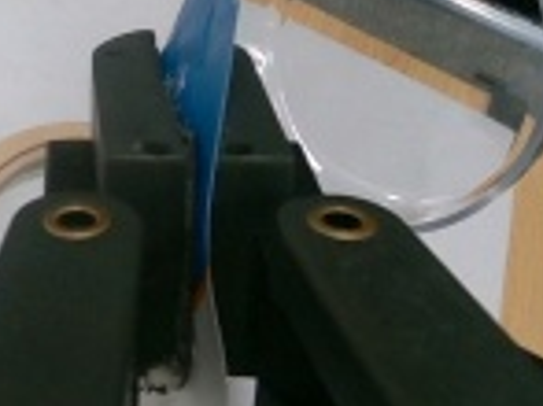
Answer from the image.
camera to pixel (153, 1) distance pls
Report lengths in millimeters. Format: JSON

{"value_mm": 379}

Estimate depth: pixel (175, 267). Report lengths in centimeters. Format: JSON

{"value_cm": 8.9}

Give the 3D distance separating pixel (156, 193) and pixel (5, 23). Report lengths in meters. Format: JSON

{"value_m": 0.281}

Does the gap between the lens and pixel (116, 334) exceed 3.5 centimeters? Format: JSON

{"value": true}

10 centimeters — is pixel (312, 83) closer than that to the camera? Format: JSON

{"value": false}

